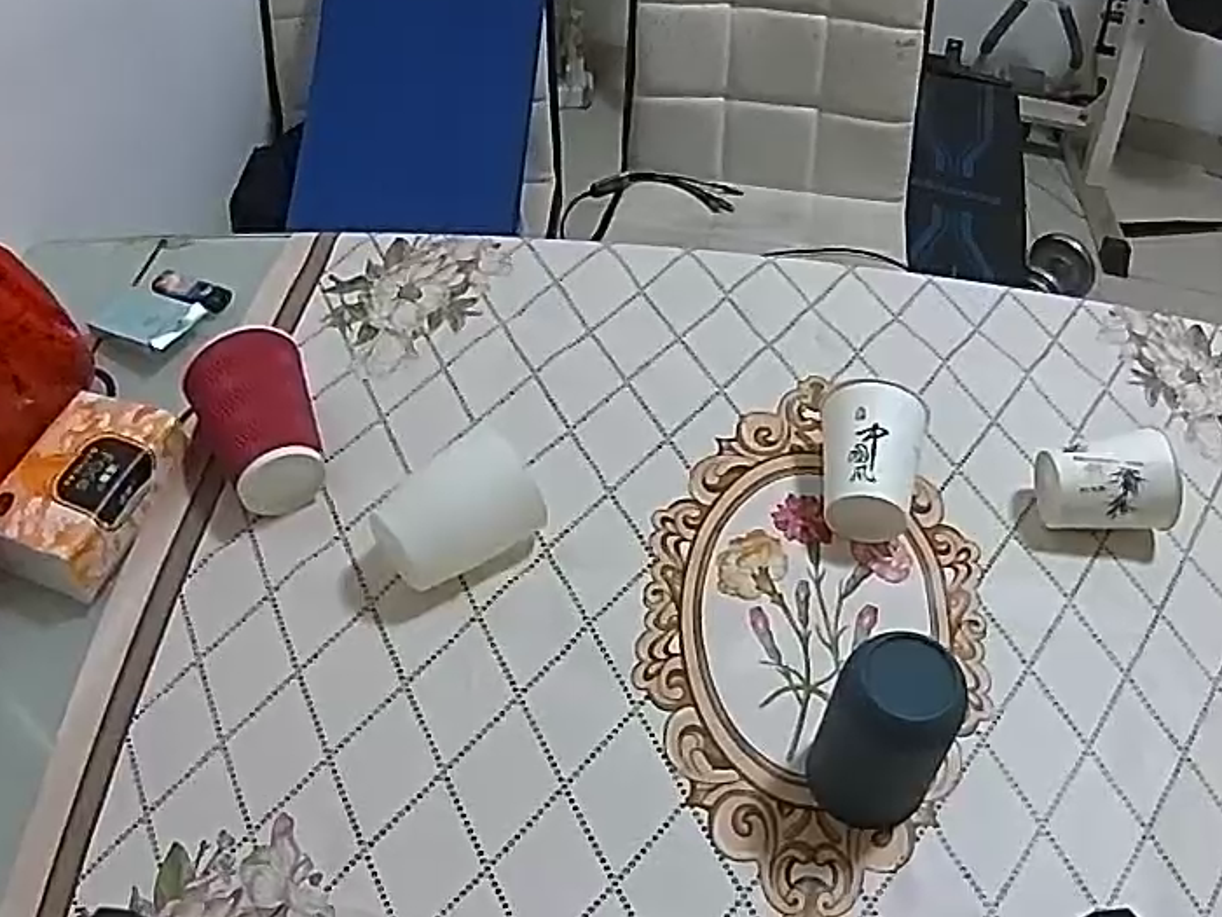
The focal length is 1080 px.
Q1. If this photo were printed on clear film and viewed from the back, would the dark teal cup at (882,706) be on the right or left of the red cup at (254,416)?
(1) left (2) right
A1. (1)

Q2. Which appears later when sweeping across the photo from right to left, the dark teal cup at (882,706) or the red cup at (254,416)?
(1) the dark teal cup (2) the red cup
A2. (2)

